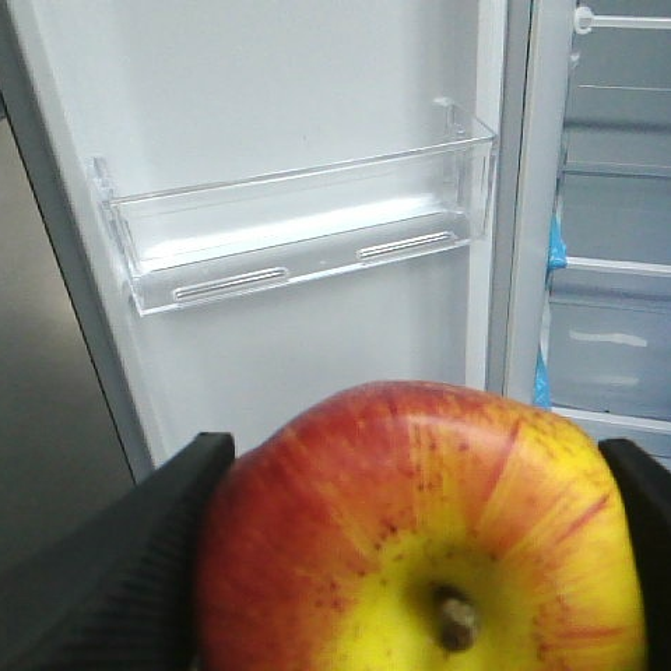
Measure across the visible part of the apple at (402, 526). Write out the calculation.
True size ≈ 5.8 cm
Opposite edges: (203, 526), (625, 526)
Size in pixels = 625 - 203 = 422 px
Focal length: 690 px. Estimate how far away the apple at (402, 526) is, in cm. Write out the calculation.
Distance = focal length * true size / size in pixels = 690 * 5.8 / 422 = 9.5 cm
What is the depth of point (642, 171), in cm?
113.3
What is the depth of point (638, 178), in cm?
114.0
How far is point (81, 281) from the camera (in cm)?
51.5
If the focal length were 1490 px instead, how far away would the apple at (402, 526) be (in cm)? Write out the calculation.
Distance = focal length * true size / size in pixels = 1490 * 5.8 / 422 = 20.5 cm
